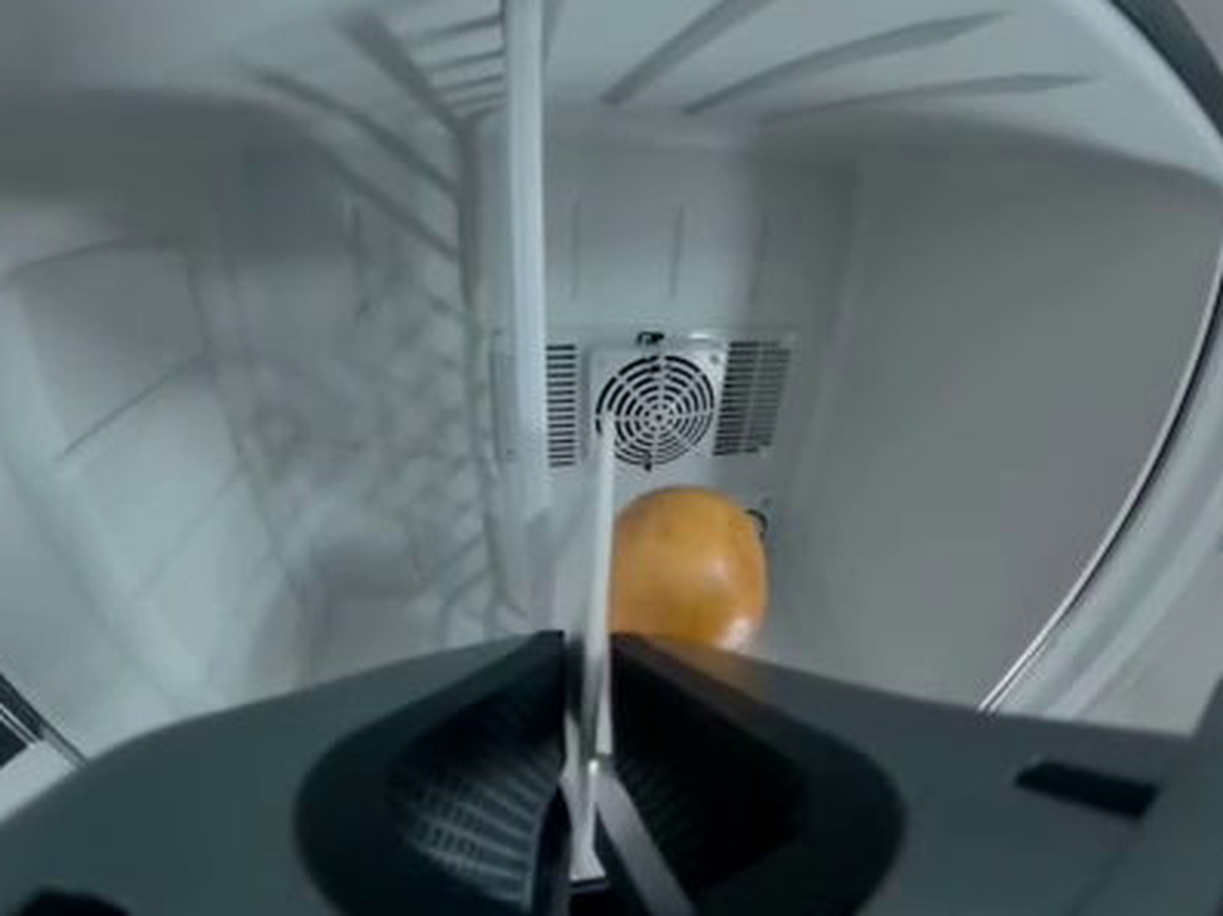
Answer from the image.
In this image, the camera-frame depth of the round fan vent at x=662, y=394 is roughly 304 mm.
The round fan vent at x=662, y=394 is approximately 83 mm in width.
